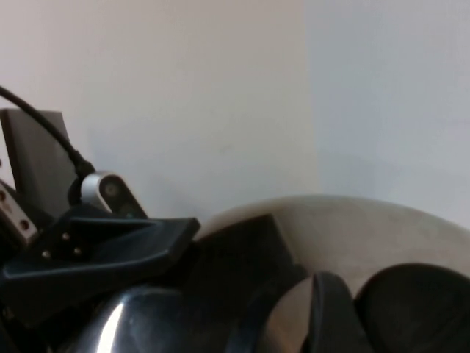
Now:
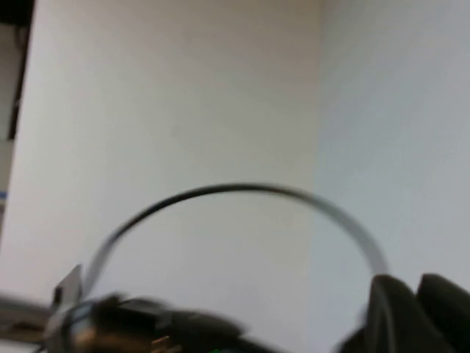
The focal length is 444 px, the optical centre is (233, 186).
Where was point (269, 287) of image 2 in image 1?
[258, 95]
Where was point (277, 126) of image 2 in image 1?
out of view
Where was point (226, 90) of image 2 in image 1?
out of view
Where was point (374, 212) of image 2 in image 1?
out of view
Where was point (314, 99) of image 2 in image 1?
out of view
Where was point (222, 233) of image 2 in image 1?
[194, 46]
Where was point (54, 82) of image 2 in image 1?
out of view
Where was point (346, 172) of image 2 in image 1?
out of view
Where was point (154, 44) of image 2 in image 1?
out of view
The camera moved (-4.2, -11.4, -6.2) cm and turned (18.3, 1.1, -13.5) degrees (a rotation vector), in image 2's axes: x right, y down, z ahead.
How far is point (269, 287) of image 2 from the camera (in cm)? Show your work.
Match in image 1: (258, 95)
Lens distortion: small
Corrected for the turn = (258, 95) rotated by (-18.3, -1.1, 13.5) degrees = (253, 244)
Parallax in y = 244 − 287 = -43 px
Pixels from centre = 244 − 186 = 58 px
Depth = (focal length × move down − pixels from centre × move ahead) / parallax = (444 × (-11.4) − 58 × (-6.2)) / (-43) = (-5061.6 − (-359.6)) / (-43) = -4702 / (-43) = 109.3 cm
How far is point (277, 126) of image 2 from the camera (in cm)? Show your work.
Match in image 1: out of view, so can't triangulate
Depth by eye ≈ 110.1 cm
